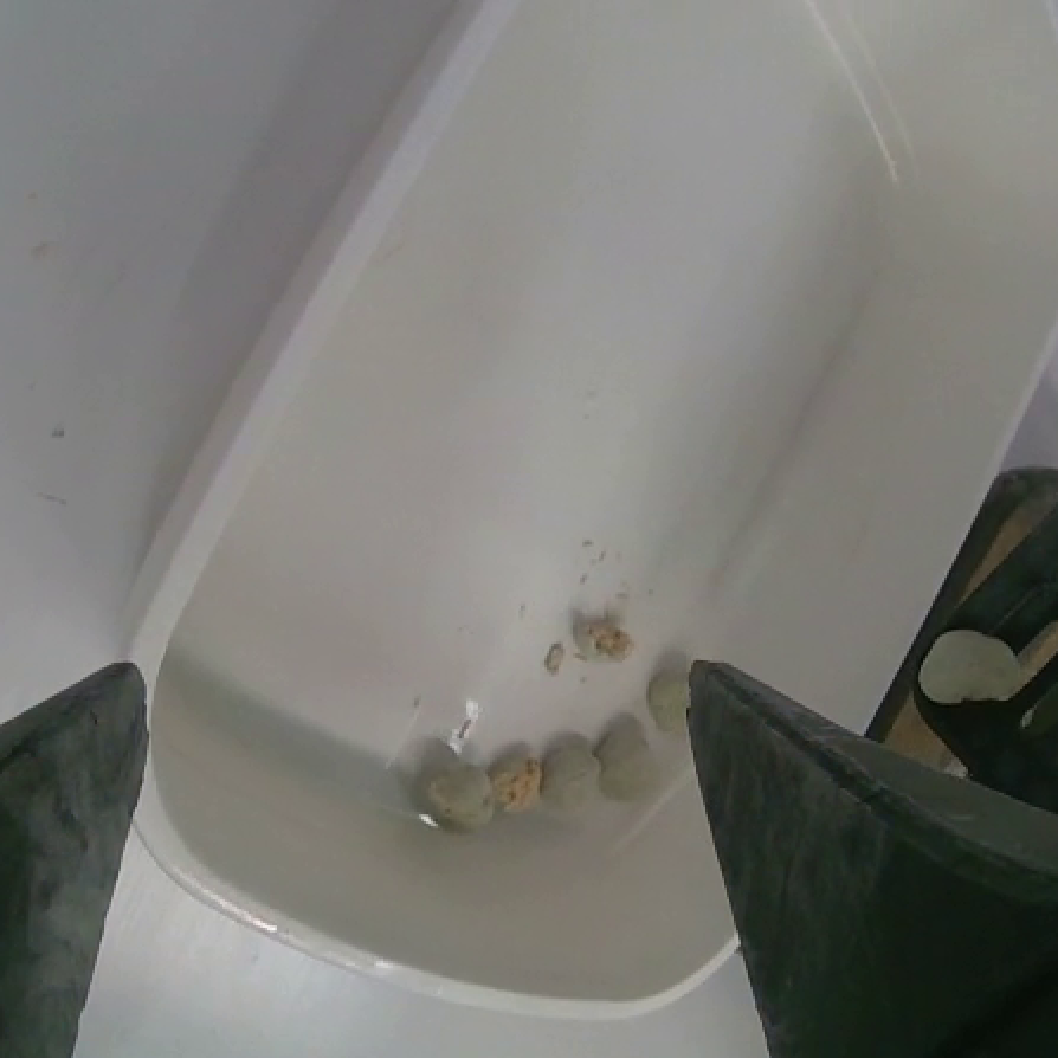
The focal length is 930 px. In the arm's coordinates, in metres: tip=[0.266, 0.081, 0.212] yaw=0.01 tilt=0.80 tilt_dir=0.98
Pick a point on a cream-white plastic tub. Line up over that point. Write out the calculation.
Cream-white plastic tub: at (259, 450)
Going straight down, the gripper lands at: (207, 555)
Error right in the picture ≈ 0.015 m
Error up in the picture ≈ 0.026 m
Picture right, in the arm's axes = (cos(yaw), sin(yaw)) = (cos(0.01), sin(0.01)) = (1.000, 0.010)
Picture up, in the arm's axes = (-sin(yaw), cos(yaw)) = (-0.010, 1.000)
Move = error right * picture right + error up * picture up = 0.015 * (1.000, 0.010) + 0.026 * (-0.010, 1.000) = (0.015, 0.026) m
Target = tip + move = (0.266, 0.081) + (0.015, 0.026) = (0.281, 0.107) m
Length of the move = sqrt(0.015^2 + 0.026^2) = 0.030 m
Lined up before moving (within 0.02 m)? 0.030 >= 0.02, so no
